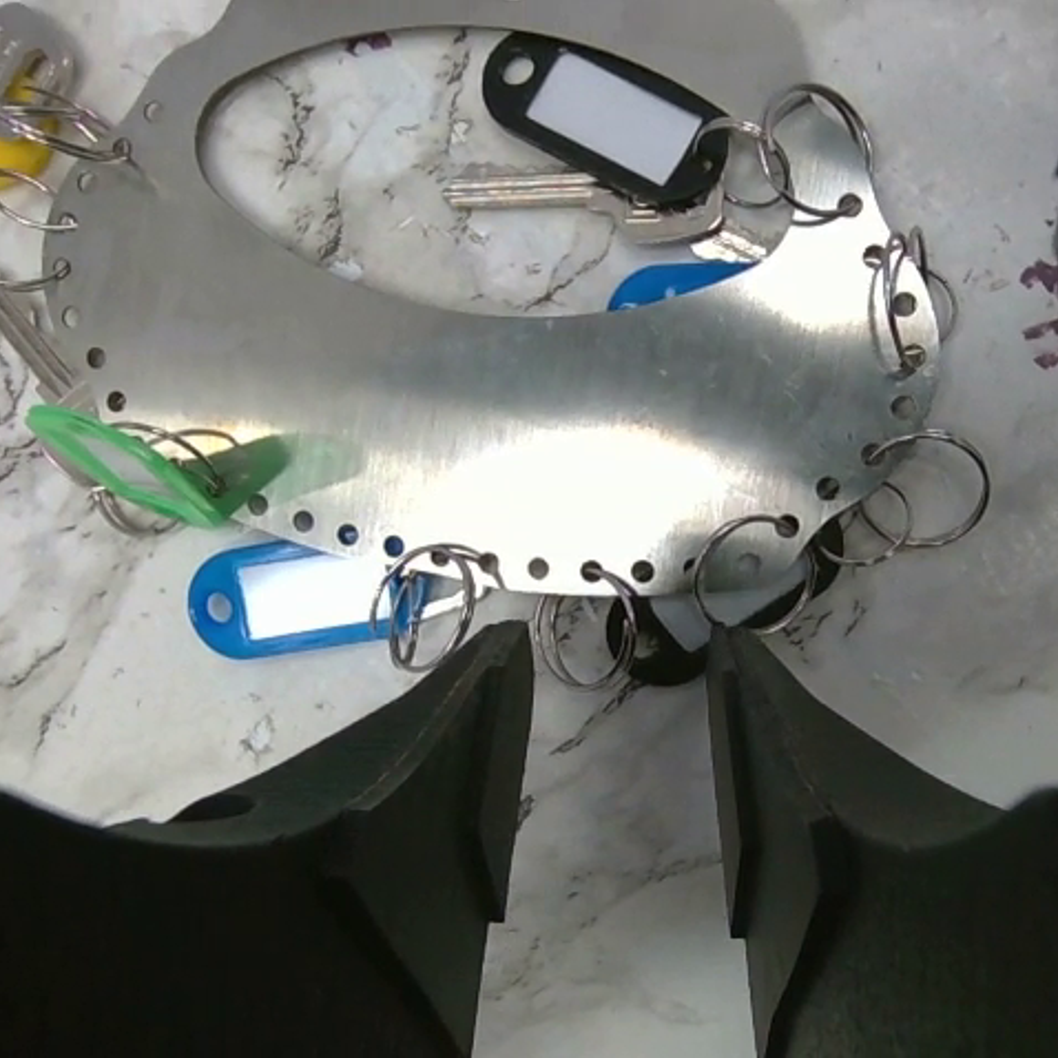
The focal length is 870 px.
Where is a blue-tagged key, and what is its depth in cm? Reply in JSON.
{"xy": [279, 598], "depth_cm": 17.2}
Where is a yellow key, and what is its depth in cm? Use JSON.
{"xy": [23, 156], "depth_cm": 17.4}
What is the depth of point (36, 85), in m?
0.172
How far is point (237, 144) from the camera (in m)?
0.169
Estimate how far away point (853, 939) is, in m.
0.053
